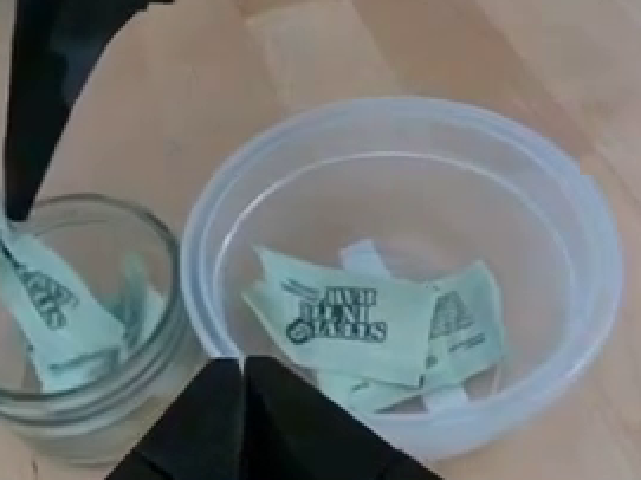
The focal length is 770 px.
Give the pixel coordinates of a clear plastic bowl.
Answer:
[405,128]

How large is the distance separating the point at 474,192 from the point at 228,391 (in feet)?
0.518

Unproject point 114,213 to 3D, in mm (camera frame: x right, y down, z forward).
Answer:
(-66, -8, 239)

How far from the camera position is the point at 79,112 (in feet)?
1.048

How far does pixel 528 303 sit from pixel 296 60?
15.8cm

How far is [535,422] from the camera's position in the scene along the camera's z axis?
0.226m

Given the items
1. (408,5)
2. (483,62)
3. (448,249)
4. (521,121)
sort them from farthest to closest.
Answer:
(408,5)
(483,62)
(521,121)
(448,249)

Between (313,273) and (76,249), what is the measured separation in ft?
0.244

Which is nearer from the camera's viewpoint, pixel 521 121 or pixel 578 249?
pixel 578 249

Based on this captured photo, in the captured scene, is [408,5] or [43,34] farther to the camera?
[408,5]

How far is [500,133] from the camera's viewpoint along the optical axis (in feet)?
0.738

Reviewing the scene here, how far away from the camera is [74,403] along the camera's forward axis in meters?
0.193

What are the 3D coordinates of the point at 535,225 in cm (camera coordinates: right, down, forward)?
(5.6, -0.3, 21.9)

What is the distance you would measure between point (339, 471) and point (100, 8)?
0.159 metres

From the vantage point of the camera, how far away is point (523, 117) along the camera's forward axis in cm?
30.3

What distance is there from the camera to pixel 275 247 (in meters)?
0.239

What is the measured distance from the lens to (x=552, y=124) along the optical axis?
0.299 metres

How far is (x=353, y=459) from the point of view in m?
0.076
